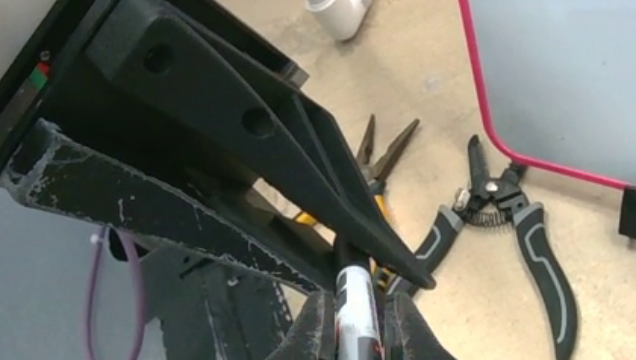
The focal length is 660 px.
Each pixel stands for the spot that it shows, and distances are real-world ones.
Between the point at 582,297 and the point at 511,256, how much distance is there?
0.053 m

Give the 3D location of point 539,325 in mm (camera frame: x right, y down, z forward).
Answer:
(131, 86, 374)

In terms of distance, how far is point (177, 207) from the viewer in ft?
0.607

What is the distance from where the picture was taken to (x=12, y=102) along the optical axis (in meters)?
0.173

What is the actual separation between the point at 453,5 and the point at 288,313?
0.288 m

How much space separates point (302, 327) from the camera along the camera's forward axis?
135 millimetres

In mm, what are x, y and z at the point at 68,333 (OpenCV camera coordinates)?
(-224, 140, 603)

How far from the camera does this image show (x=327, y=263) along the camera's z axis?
0.686 ft

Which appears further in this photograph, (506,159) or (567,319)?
(506,159)

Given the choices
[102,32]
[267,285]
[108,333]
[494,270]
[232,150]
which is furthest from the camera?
[108,333]

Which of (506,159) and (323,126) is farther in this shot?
(506,159)

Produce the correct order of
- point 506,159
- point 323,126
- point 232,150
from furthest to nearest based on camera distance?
1. point 506,159
2. point 323,126
3. point 232,150

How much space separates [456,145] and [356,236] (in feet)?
0.957

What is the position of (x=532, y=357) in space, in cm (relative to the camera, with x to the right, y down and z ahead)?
(12.5, 10.3, 36.6)

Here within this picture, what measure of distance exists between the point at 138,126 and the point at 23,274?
0.579 metres

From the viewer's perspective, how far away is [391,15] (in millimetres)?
588

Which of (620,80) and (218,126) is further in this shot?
(620,80)

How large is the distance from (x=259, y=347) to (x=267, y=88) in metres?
0.310

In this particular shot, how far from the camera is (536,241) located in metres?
0.391

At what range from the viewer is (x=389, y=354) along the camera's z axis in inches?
4.74

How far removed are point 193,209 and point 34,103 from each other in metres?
0.047

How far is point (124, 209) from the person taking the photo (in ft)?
0.591

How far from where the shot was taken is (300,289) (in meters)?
0.204
